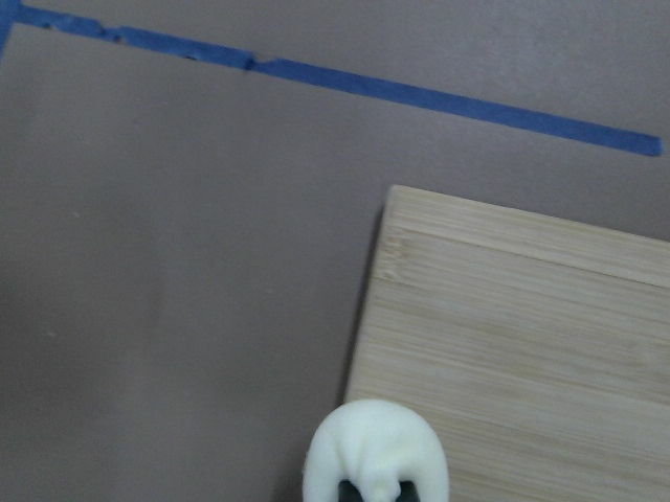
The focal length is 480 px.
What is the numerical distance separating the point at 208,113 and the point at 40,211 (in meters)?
0.091

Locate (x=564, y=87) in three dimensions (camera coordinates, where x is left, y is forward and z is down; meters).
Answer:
(-0.110, 0.232, -0.078)

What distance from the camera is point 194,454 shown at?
0.206 meters

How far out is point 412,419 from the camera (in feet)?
0.546

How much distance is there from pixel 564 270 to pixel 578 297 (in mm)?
12

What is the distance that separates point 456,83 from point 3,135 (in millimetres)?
220

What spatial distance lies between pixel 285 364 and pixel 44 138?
6.23 inches

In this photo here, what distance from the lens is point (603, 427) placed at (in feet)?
0.620

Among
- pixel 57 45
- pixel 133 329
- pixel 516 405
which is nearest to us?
pixel 516 405

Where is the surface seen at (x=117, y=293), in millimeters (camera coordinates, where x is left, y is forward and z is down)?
(99, 218, 20)

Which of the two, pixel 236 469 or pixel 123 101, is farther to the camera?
pixel 123 101

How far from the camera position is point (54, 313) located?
0.217 metres

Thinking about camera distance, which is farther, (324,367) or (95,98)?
(95,98)

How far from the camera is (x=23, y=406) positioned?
0.691ft

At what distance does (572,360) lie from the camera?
194mm

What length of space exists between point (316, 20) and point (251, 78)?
0.044m

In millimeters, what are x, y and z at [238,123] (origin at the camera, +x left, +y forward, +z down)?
(47, 232, -60)

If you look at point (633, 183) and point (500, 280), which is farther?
point (633, 183)

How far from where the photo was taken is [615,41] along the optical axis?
9.27 inches

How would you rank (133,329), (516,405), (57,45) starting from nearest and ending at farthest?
(516,405) < (133,329) < (57,45)

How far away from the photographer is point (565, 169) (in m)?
0.225

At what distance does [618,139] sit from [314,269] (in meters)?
0.155

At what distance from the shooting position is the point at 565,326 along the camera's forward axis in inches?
7.73
